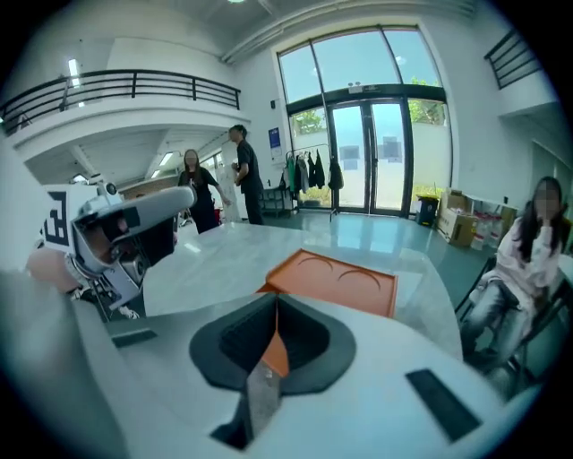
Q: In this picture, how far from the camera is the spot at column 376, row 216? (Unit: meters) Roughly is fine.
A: 2.56 m
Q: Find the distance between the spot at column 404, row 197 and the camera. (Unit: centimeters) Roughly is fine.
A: 211 cm
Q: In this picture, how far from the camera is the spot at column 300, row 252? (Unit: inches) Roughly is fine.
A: 14 in
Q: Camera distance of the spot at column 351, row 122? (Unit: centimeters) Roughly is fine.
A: 208 cm
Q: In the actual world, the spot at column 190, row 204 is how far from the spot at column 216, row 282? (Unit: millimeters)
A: 348 mm
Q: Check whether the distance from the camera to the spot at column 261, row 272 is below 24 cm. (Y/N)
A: N
